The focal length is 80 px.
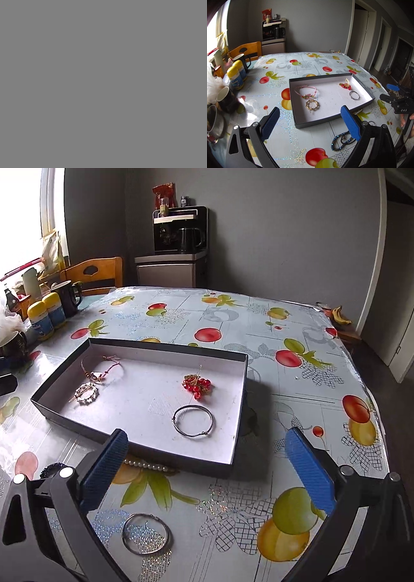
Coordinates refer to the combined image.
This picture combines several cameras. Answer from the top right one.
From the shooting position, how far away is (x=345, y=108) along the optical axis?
10.0 cm

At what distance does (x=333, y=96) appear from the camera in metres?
0.277

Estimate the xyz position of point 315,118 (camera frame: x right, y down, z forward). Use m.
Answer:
(0.013, 0.092, 0.213)

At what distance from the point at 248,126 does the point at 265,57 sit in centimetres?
52.8

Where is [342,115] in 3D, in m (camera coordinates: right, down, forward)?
(0.046, 0.044, 0.103)

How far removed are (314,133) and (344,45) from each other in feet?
5.884

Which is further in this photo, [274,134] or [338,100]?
[338,100]

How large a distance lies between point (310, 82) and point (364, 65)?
2435 mm

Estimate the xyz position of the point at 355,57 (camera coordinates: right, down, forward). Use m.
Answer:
(1.386, -0.880, 2.077)

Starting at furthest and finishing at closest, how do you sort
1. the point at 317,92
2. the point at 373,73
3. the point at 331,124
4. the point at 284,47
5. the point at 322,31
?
the point at 373,73 → the point at 322,31 → the point at 284,47 → the point at 317,92 → the point at 331,124

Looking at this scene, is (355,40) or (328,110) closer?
(328,110)

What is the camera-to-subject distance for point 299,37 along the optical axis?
1.206 m

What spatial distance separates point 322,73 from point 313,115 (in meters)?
0.233

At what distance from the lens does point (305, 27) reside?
3.642 feet

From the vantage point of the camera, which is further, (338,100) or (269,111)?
(338,100)

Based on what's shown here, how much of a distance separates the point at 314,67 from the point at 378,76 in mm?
2815

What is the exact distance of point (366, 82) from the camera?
14.40 inches

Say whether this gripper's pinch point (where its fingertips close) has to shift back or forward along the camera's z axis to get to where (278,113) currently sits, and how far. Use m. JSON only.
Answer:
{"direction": "back", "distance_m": 0.027}

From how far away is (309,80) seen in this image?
0.305 meters

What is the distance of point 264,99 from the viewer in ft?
0.816

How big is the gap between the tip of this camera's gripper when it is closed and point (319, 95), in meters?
0.150

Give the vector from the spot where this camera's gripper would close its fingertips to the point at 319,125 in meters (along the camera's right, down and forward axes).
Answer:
(0.025, 0.075, 0.069)

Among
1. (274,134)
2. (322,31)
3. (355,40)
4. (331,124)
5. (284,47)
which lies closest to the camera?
(274,134)

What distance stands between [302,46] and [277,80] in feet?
3.995

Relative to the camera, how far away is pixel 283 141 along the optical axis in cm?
15.4

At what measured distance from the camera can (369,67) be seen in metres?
2.079

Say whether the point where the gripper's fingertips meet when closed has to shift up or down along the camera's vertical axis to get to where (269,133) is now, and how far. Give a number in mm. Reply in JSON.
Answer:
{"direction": "down", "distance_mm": 20}
